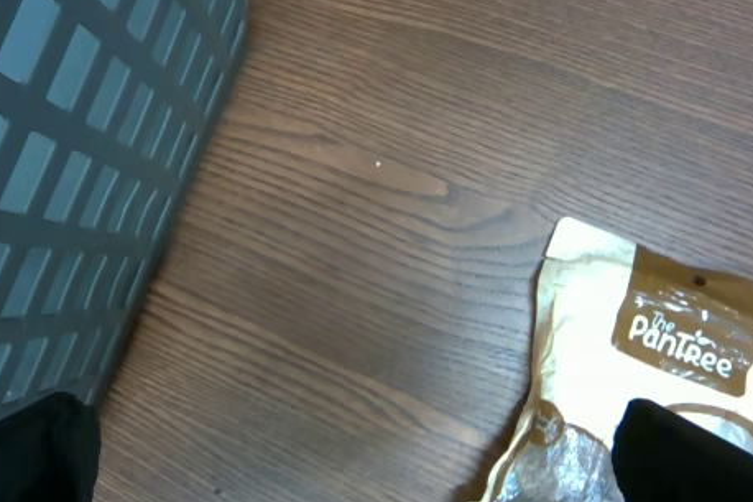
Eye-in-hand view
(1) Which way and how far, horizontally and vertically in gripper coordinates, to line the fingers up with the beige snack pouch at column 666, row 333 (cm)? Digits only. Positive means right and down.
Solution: (16.6, 9.2)
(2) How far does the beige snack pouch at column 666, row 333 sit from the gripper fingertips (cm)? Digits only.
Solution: 24.5
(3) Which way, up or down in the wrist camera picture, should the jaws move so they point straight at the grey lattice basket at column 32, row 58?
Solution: up
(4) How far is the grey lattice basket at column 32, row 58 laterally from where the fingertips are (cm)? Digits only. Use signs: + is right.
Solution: -8.9
